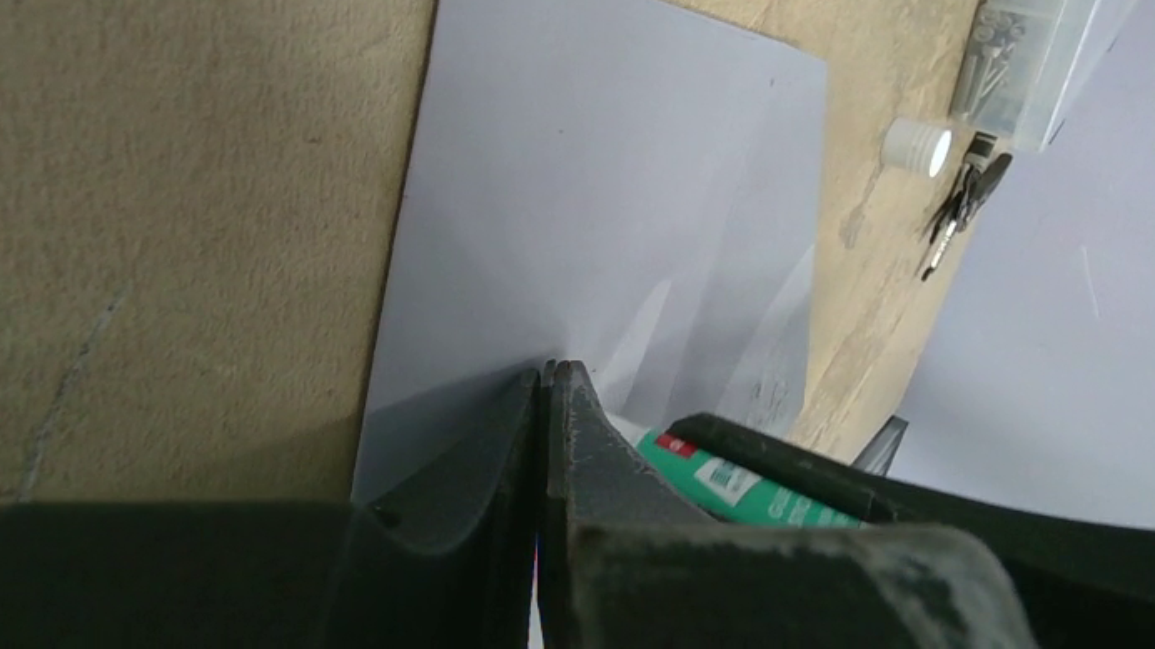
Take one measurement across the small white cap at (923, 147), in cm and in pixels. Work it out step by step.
Physical span ≈ 2.4 cm
Edges: (886, 138), (947, 154)
Span in the image = √((947 - 886)² + (154 - 138)²) = 63 px
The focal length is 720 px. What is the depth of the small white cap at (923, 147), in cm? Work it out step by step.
Depth = focal length × physical span / span in the image = 720 × 2.4 / 63 = 27.4 cm
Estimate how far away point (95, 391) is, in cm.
8.1
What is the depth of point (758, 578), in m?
0.032
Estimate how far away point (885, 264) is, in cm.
37.9
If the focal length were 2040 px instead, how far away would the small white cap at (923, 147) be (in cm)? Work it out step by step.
Depth = focal length × physical span / span in the image = 2040 × 2.4 / 63 = 77.7 cm
